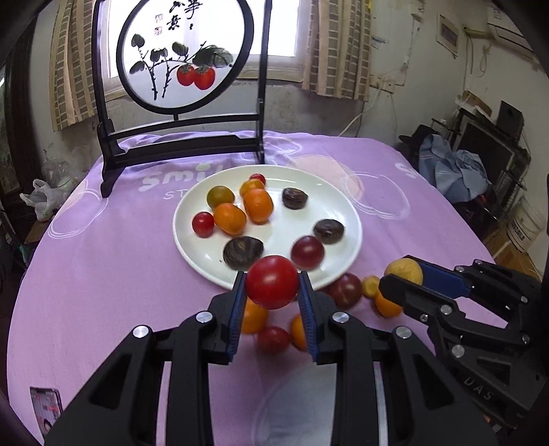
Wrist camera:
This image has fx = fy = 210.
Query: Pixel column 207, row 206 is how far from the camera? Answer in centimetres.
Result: That's 31.6 centimetres.
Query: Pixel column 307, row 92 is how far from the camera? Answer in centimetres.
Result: That's 90.1 centimetres.
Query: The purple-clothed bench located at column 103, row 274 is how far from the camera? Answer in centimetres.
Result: That's 21.3 centimetres.
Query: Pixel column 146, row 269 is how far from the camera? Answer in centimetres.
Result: That's 23.3 centimetres.
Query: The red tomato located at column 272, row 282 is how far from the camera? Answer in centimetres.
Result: That's 10.5 centimetres.
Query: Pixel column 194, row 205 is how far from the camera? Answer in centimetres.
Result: That's 30.0 centimetres.
